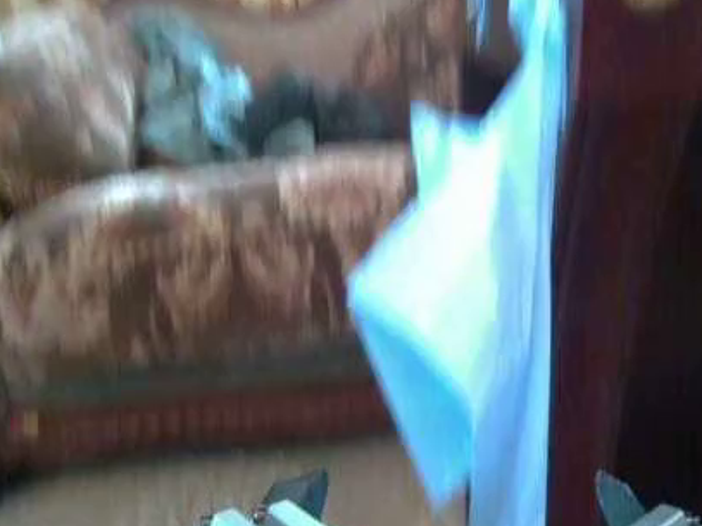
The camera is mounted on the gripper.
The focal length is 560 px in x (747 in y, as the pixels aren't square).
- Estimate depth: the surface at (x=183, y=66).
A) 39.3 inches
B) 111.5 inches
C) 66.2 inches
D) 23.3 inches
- C
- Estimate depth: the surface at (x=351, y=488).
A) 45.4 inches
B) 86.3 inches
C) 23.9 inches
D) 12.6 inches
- A
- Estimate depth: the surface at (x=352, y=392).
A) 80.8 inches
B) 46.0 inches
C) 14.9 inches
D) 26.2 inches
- B
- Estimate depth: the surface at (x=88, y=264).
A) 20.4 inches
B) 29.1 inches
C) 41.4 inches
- C
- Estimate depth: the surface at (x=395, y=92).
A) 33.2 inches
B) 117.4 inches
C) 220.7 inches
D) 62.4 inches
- D
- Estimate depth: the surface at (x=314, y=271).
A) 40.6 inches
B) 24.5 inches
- A
